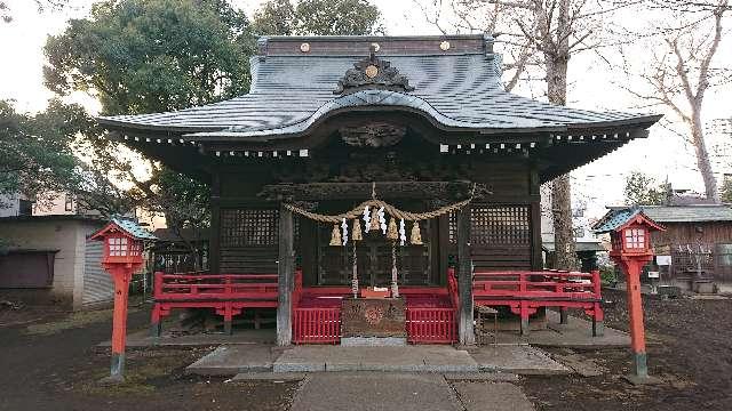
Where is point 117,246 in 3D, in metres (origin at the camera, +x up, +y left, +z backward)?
(-0.72, 4.40, -8.18)

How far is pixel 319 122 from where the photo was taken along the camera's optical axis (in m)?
8.83

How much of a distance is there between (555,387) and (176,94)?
1942 cm

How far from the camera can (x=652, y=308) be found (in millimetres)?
17672

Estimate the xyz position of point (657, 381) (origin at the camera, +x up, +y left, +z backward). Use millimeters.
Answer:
(-2942, -4847, -7699)

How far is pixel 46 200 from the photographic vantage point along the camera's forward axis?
78.3ft

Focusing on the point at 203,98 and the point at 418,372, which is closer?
the point at 418,372

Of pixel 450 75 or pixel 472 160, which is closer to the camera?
pixel 472 160

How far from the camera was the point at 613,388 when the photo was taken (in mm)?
7391

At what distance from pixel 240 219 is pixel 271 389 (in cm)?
561

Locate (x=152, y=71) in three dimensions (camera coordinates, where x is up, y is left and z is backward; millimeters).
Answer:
(5953, 9449, -20484)

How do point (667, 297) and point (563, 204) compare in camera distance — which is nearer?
point (563, 204)

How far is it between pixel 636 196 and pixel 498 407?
153 feet

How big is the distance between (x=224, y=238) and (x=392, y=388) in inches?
261

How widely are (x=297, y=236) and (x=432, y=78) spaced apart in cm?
718

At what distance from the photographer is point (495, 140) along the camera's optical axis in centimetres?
908

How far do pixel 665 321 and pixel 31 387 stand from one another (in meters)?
16.4

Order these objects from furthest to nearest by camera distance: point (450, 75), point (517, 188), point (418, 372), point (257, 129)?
point (450, 75), point (517, 188), point (257, 129), point (418, 372)

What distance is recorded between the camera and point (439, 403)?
254 inches

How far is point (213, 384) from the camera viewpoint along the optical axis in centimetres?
768

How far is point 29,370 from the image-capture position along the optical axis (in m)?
9.01

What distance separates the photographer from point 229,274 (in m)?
11.5

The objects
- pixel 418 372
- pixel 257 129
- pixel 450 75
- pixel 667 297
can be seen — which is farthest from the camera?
pixel 667 297
